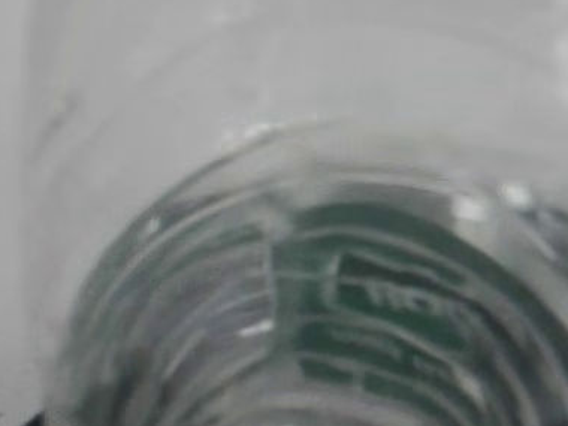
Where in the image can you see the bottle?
(393, 272)

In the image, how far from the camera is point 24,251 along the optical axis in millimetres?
219

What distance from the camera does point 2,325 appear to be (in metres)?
0.193

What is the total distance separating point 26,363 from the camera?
182 mm

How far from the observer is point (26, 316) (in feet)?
0.643
